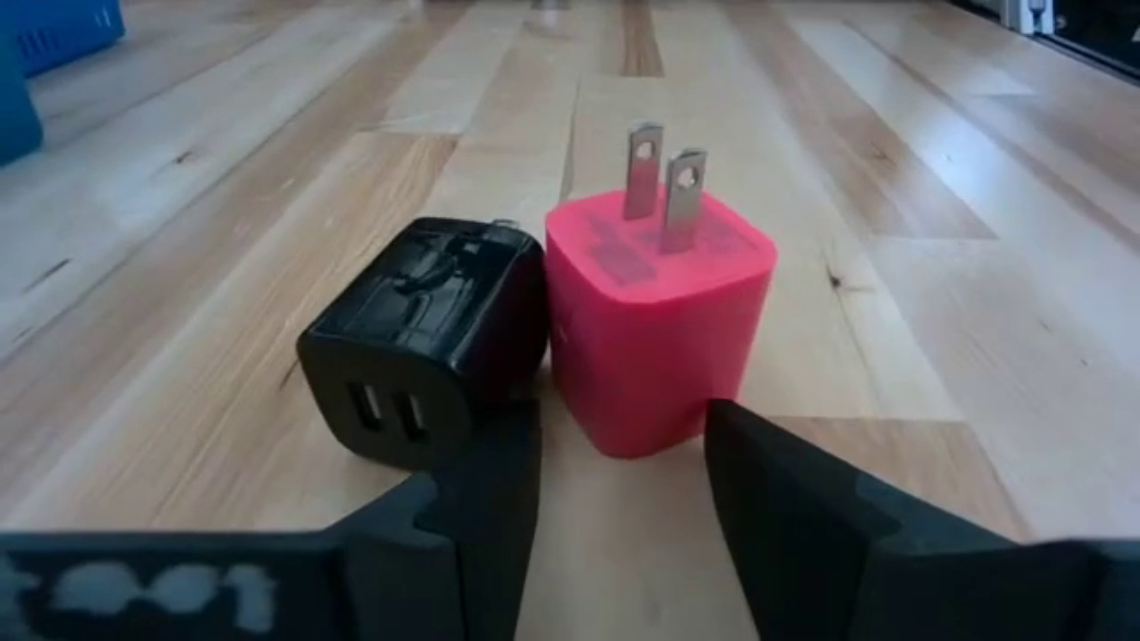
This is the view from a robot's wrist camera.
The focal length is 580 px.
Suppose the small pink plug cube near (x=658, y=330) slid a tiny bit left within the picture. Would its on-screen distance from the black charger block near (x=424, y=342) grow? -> No
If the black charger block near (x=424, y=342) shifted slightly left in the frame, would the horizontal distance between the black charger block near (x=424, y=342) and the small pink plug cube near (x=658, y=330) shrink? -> No
